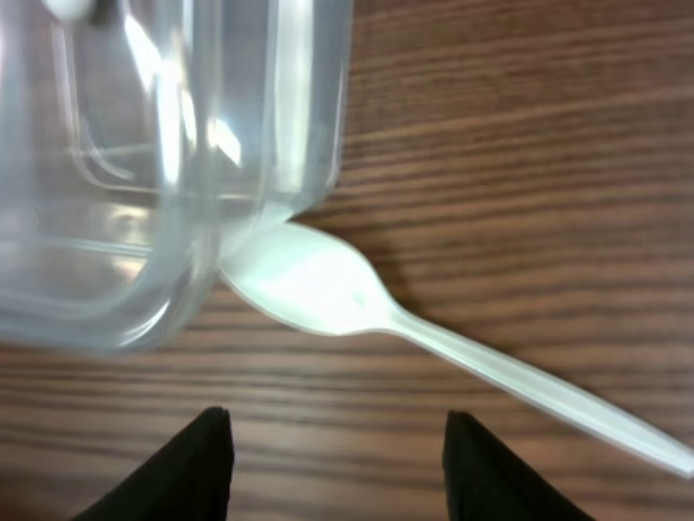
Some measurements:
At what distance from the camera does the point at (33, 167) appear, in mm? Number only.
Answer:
197
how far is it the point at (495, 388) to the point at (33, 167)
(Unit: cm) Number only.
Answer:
20.6
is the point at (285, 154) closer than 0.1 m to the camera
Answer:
nope
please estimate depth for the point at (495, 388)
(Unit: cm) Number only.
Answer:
15.8
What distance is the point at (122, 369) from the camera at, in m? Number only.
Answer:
0.204
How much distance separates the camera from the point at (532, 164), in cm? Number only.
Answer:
14.1
